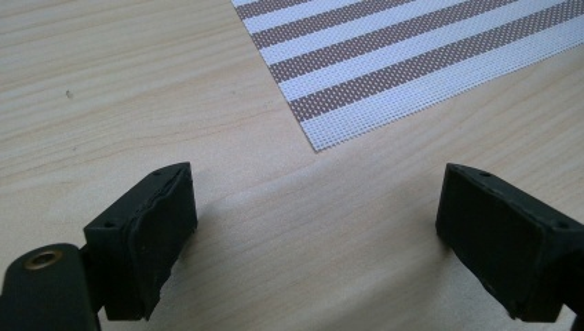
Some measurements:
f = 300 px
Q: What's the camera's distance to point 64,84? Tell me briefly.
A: About 13.0 centimetres.
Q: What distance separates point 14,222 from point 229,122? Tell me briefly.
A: Roughly 8.2 centimetres in a straight line.
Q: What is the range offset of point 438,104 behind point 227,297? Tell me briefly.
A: 3.4 centimetres.
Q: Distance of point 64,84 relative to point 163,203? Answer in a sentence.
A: It comes to 10.0 centimetres.
